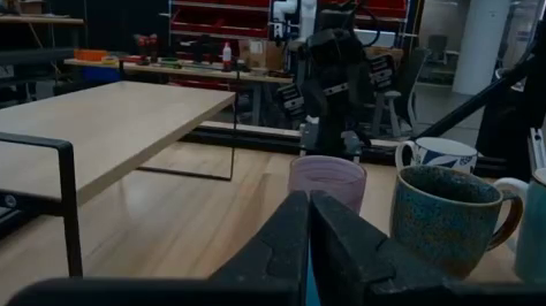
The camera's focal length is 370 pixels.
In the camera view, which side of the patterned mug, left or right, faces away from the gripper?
Right.
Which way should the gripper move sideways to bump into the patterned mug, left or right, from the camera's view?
Right.
